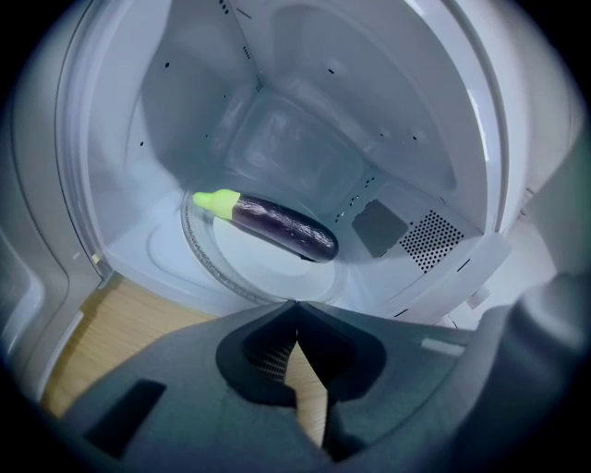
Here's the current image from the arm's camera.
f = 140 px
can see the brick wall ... no
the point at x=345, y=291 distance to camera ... 177 mm
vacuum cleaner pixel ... can't see any vacuum cleaner
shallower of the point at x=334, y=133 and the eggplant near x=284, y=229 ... the eggplant near x=284, y=229
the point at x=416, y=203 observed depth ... 167 mm
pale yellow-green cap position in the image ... x=217, y=200
